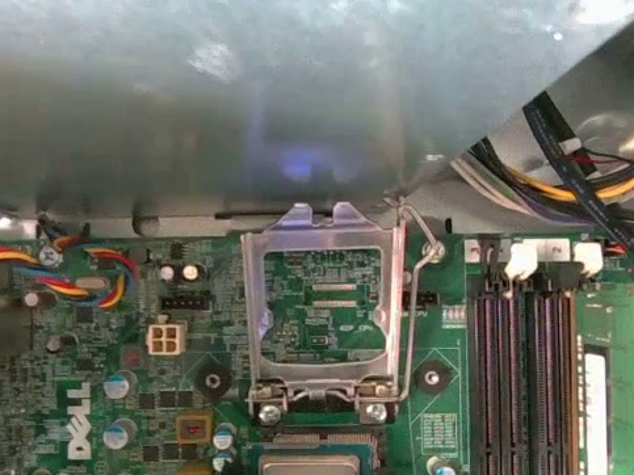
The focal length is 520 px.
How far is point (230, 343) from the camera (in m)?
0.181
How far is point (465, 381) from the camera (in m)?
0.180
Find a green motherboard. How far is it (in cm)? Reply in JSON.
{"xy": [89, 377], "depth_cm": 18.0}
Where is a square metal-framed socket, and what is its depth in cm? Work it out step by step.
Pixel: (364, 383)
Edge pixels: (247, 308), (400, 314)
Apparent size = sqrt((400 - 247)**2 + (314 - 308)**2) = 153 px
Real size ~ 4.8 cm
Depth = focal length * real size / apparent size = 520 * 4.8 / 153 = 16.3 cm
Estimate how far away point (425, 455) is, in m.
0.180
